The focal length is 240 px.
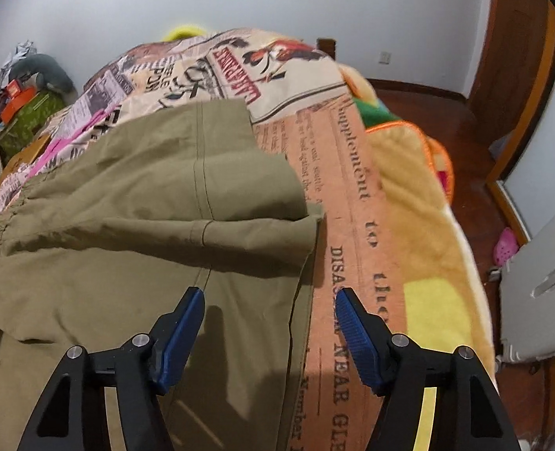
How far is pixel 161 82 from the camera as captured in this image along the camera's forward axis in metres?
0.429

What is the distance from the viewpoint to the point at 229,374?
0.339ft

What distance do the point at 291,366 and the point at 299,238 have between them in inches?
2.76

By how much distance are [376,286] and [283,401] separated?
0.315 ft

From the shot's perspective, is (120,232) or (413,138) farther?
(413,138)

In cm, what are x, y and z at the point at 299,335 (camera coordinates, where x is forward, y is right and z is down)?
(12.9, 1.3, 6.3)

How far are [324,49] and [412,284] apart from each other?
2.837 ft

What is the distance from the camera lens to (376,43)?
1.139 m

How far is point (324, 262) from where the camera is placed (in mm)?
167

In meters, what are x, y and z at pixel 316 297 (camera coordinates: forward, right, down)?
(0.151, 0.025, 0.046)

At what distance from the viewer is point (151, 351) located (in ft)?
0.207

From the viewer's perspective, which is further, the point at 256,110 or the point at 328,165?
the point at 256,110

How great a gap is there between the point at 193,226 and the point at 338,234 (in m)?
0.107

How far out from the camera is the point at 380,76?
1.354m

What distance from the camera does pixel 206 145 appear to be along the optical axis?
225 mm

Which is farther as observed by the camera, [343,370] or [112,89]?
[112,89]

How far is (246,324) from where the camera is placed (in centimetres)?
12.3

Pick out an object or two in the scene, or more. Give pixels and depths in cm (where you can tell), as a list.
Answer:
- pants (139, 216): 13.7 cm
- white suitcase (550, 287)
